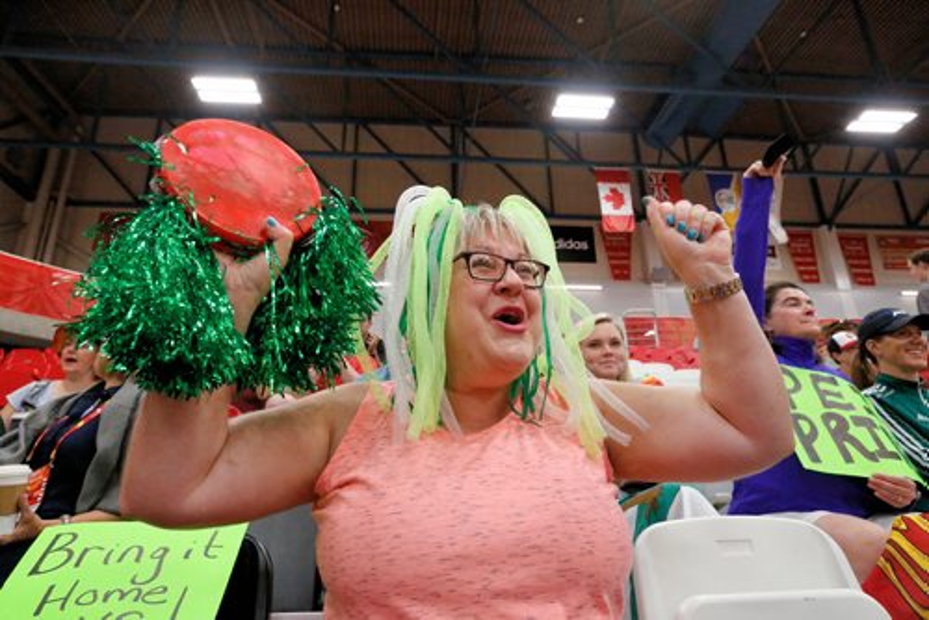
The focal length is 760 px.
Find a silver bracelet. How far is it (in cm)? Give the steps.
Pixel: (712, 292)
Edges: (686, 297), (740, 284)
Span in pixels = sqrt((740 - 686)^2 + (297 - 284)^2) = 56 px
Real span: about 7.8 cm
Depth = focal length * real span / span in pixels = 760 * 7.8 / 56 = 105.9 cm
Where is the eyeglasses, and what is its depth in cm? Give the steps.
Pixel: (500, 268)
Edges: (454, 258), (547, 275)
Span in pixels = sqrt((547 - 454)^2 + (275 - 258)^2) = 95 px
Real span: about 13.9 cm
Depth = focal length * real span / span in pixels = 760 * 13.9 / 95 = 111.2 cm
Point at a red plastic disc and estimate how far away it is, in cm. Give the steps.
Pixel: (238, 179)
Edges: (160, 143), (313, 216)
Span in pixels = sqrt((313 - 160)^2 + (216 - 143)^2) = 170 px
Real span: about 21.3 cm
Depth = focal length * real span / span in pixels = 760 * 21.3 / 170 = 95.2 cm
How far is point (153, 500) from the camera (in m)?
0.910
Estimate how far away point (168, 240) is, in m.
0.853
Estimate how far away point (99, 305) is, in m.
0.821
